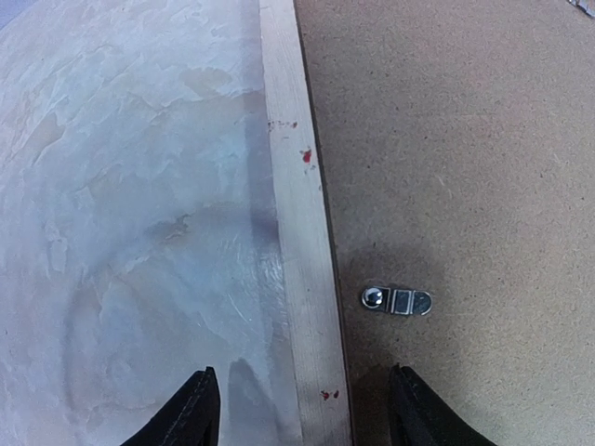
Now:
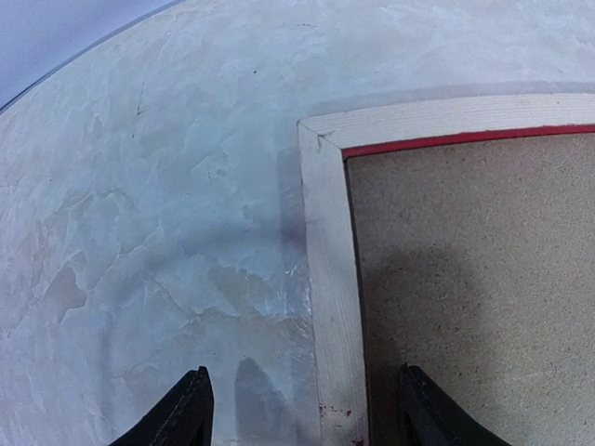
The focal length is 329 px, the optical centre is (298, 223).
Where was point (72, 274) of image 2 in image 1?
[54, 117]
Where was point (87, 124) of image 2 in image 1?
[81, 13]
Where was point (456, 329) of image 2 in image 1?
[386, 74]
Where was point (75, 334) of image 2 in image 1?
[48, 166]
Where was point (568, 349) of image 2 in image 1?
[497, 101]
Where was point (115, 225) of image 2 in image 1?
[101, 67]
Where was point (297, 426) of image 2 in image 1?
[250, 184]
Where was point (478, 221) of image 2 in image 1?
[394, 12]
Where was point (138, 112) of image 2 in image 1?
out of view
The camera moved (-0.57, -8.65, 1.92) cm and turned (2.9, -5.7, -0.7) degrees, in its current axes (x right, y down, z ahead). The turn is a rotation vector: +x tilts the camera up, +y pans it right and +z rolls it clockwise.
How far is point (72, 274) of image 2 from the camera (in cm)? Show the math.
In image 1: (54, 117)
Lens distortion: too large to triangulate
Estimated depth ≈ 15.2 cm
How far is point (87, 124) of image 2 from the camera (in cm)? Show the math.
In image 1: (81, 13)
Lens distortion: too large to triangulate
Estimated depth ≈ 17.8 cm
